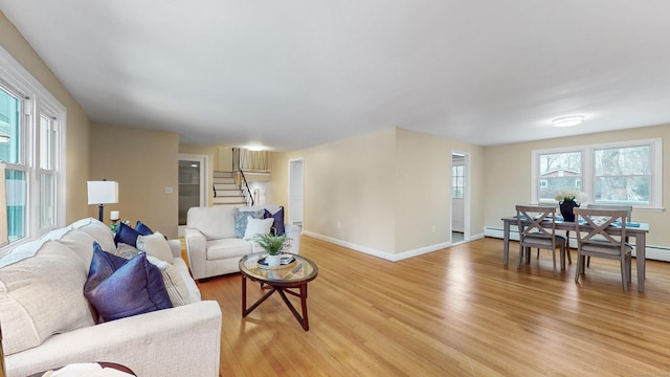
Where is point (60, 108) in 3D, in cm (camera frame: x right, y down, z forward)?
(-280, -82, 267)

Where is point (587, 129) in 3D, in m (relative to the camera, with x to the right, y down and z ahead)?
(4.41, -1.03, 4.56)

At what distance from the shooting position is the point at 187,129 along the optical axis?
185 inches

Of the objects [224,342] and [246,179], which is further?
[246,179]

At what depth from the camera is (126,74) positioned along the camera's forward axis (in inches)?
96.7

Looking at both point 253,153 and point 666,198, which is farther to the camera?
point 253,153

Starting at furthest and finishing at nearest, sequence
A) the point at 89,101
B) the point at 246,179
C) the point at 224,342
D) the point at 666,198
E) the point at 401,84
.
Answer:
the point at 246,179 > the point at 666,198 > the point at 89,101 > the point at 401,84 > the point at 224,342

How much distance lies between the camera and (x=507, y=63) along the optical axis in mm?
2176

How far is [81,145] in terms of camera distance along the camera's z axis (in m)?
3.58

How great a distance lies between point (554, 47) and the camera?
193cm

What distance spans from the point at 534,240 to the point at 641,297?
117cm

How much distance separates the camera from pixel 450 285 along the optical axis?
3.31 metres

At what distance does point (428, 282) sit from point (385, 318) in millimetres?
1221

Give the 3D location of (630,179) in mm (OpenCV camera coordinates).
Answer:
(5192, -156, 4590)

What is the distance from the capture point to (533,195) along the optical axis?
18.5 feet

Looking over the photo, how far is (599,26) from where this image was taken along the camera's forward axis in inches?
66.1

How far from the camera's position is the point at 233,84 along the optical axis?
2646mm

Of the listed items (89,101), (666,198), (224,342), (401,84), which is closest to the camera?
(224,342)

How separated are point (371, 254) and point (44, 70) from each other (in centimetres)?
463

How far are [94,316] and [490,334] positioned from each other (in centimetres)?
273

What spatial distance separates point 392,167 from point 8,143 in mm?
4209

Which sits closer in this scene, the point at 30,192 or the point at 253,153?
the point at 30,192

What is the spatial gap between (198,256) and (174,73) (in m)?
2.14
